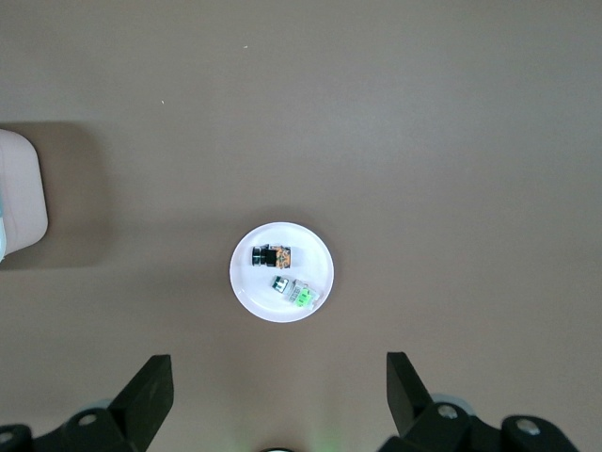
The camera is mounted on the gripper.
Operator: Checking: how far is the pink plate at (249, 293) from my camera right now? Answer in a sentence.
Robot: I'd say 659 millimeters.
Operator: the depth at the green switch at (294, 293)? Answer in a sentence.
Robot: It's roughly 638 millimeters from the lens.
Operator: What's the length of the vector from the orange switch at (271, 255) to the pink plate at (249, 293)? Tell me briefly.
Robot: ~90 millimeters
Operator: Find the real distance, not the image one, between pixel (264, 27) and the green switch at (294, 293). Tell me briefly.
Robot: Best guess: 446 millimeters.
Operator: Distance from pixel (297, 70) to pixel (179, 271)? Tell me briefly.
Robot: About 408 millimeters apart.
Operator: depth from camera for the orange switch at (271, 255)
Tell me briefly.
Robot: Around 624 millimeters.
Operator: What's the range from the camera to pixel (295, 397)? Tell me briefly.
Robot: About 704 millimeters.
